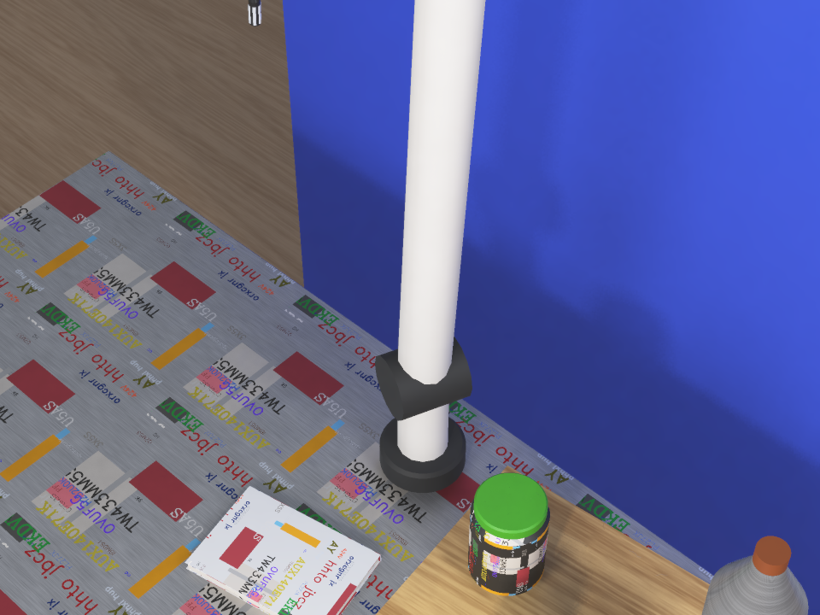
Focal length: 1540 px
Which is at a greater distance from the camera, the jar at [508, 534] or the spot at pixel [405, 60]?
spot at pixel [405, 60]
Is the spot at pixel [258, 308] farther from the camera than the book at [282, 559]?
yes
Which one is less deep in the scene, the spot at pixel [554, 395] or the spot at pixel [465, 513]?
spot at pixel [465, 513]
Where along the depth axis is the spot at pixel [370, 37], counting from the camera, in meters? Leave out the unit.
2.15
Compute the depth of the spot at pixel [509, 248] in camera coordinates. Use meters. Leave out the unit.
2.20
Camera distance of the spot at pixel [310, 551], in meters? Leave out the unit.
1.66
